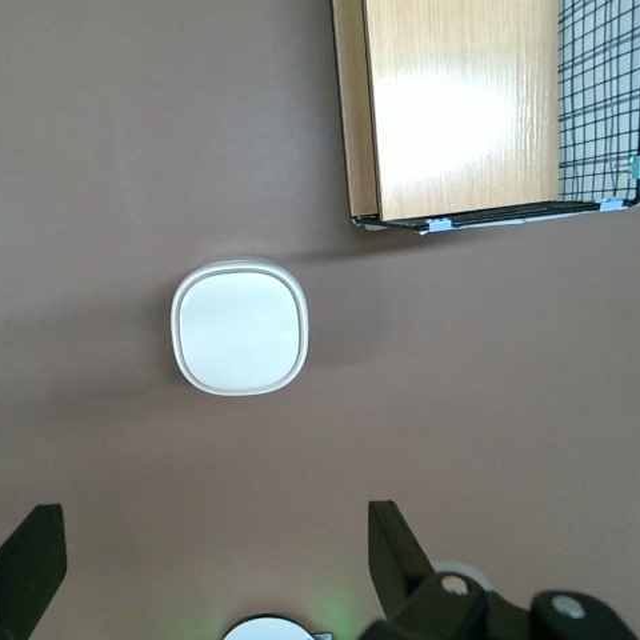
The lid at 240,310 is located 34 cm from the end effector's fingertips.
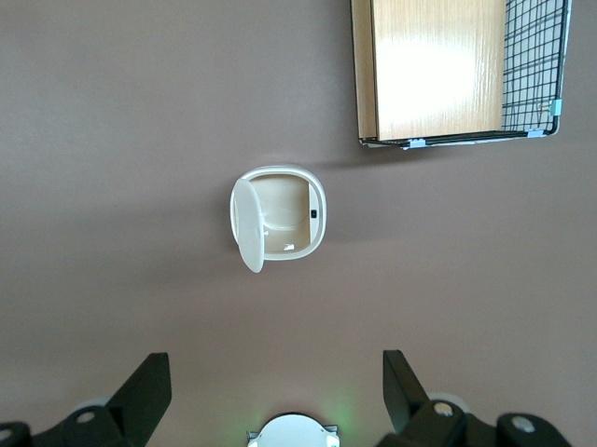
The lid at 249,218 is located 35 cm from the end effector's fingertips.
